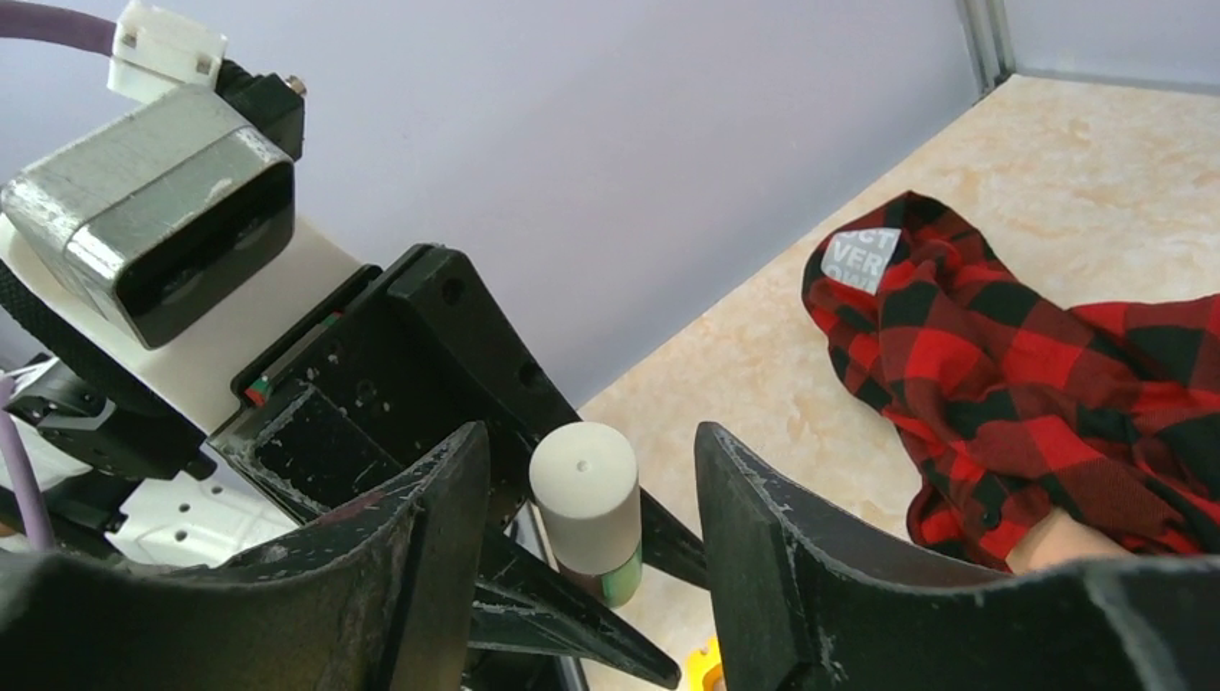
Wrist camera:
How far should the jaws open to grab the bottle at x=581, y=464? 0.8 in
